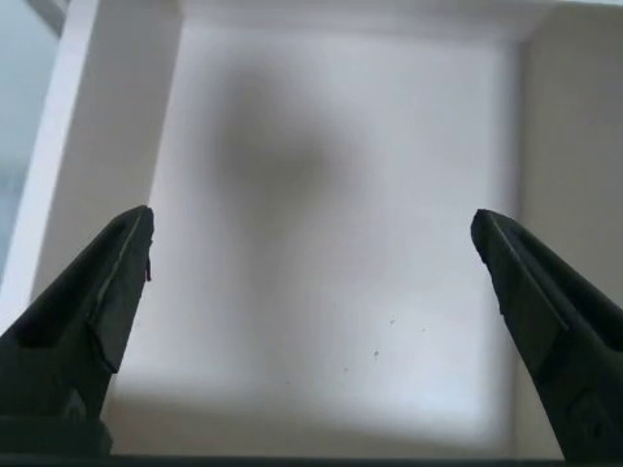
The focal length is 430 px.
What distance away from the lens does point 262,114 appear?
38.2 cm

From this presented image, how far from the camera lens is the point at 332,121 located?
0.38 meters

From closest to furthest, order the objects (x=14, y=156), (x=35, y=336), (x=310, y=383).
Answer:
(x=35, y=336), (x=310, y=383), (x=14, y=156)

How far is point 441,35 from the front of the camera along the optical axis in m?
0.37

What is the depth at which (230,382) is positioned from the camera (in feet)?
1.14

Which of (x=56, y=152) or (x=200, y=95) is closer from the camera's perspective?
(x=56, y=152)

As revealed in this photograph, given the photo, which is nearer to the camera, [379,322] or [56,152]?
[56,152]

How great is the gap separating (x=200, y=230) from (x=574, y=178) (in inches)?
11.31

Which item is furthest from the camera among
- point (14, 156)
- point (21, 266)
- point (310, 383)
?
point (14, 156)

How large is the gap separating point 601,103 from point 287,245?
240 millimetres

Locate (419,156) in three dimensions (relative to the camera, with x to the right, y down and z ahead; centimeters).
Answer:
(9.2, -6.6, 37.1)

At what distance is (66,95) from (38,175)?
5.5cm

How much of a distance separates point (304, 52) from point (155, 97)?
0.14 meters

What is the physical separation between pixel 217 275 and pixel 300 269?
7.2 centimetres

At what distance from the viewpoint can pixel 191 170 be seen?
0.38 meters

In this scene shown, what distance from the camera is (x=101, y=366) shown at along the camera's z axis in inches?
3.46

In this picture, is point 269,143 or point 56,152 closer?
point 56,152

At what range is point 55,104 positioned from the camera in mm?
258

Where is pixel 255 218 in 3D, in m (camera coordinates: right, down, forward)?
(-0.050, -0.013, 0.368)

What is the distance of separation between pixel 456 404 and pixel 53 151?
1.133 ft

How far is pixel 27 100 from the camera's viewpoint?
36.0 cm

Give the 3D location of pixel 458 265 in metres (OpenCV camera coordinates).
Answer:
(0.119, 0.026, 0.354)

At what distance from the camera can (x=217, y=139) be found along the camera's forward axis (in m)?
0.38
